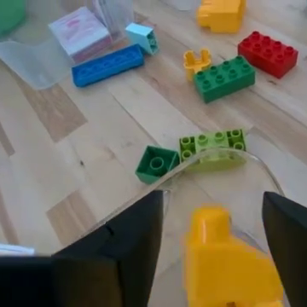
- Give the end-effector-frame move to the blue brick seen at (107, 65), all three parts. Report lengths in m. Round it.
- Approximately 0.12 m to the left, 0.04 m up and 0.29 m forward.
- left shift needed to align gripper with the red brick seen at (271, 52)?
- No.
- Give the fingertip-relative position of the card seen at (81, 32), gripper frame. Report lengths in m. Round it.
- You'd move 0.17 m to the left, 0.08 m up and 0.34 m forward.
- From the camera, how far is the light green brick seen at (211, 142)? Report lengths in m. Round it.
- 0.27 m from the camera.
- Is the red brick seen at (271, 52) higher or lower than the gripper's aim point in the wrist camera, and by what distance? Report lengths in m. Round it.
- 0.05 m up.
